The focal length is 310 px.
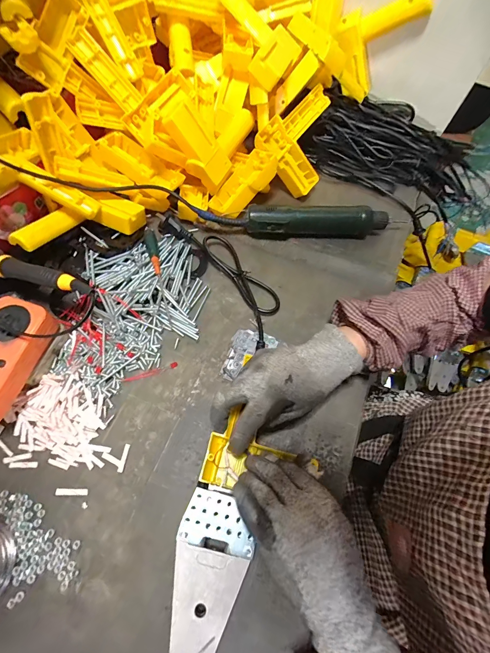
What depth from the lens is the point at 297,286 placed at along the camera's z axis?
44.2 cm

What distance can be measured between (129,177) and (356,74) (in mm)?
419

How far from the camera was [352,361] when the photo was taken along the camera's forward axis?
0.322m

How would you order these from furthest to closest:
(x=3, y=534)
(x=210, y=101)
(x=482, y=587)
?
(x=210, y=101) → (x=3, y=534) → (x=482, y=587)

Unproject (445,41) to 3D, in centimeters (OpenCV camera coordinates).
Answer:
(34.9, -49.6, 53.4)

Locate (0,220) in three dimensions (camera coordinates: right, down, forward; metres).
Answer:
(-0.307, -0.132, 0.385)

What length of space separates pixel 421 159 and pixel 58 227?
0.574 meters

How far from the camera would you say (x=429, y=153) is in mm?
526

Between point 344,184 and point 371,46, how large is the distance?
0.220m

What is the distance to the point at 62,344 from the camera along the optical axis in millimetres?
370

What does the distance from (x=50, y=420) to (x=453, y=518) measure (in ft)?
1.273

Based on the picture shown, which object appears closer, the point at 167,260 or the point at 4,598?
the point at 4,598

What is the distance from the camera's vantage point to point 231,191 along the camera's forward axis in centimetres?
47.6

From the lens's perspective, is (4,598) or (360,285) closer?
(4,598)

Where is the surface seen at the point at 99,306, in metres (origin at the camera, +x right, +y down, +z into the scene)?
(-0.187, -0.025, 0.395)

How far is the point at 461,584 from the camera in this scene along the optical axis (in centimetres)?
22.0

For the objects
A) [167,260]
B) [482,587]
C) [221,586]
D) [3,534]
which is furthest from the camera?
[167,260]

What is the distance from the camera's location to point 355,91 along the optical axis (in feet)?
1.741

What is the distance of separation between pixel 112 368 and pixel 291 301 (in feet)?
0.819

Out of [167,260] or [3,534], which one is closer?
[3,534]

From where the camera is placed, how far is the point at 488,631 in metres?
0.200

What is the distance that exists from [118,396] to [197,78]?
18.80 inches

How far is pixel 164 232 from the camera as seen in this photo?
1.473ft
